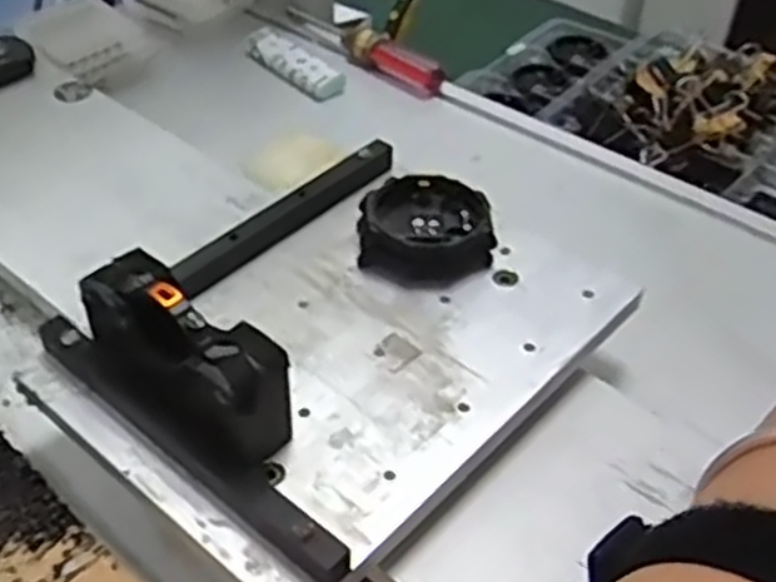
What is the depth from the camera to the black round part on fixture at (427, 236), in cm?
38.6
